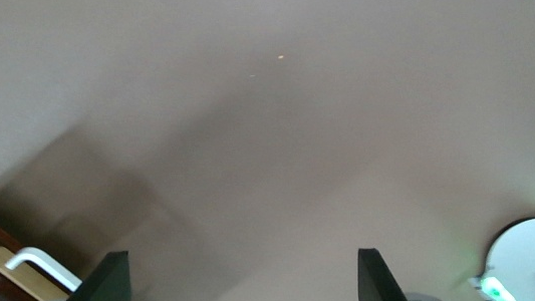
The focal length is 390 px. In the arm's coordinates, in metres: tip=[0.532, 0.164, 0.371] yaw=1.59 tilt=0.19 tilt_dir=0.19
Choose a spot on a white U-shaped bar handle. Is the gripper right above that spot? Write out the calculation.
White U-shaped bar handle: pixel (29, 254)
Spot straight below the gripper: (248, 76)
Error right in the image ≈ -0.243 m
Error up in the image ≈ -0.160 m
Image right, in the arm's axes = (cos(yaw), sin(yaw)) = (cos(1.59), sin(1.59)) = (-0.019, 1.000)
Image up, in the arm's axes = (-sin(yaw), cos(yaw)) = (-1.000, -0.019)
Move = error right × image right + error up × image up = -0.243 × (-0.019, 1.000) + (-0.160) × (-1.000, -0.019) = (0.165, -0.240) m
Target = tip + move = (0.532, 0.164) + (0.165, -0.240) = (0.697, -0.076) m
Length of the move = √(0.165² + (-0.240)²) = 0.291 m
Lined up (within 0.02 m)? 0.291 ≥ 0.02, so no
